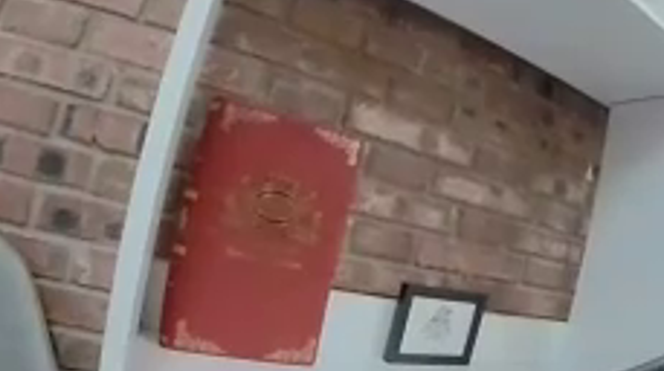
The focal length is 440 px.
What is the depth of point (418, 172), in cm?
70.7
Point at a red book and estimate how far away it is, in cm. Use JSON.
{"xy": [271, 184], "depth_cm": 46.7}
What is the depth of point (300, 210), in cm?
48.2
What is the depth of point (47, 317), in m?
0.477
